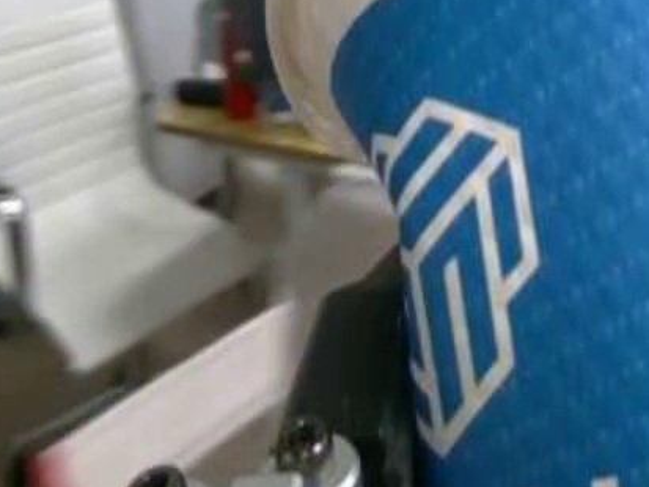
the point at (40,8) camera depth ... 1.9 metres.
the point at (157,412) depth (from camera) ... 0.3 metres.
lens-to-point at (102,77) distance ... 2.0 metres.
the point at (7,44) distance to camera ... 1.8 metres.
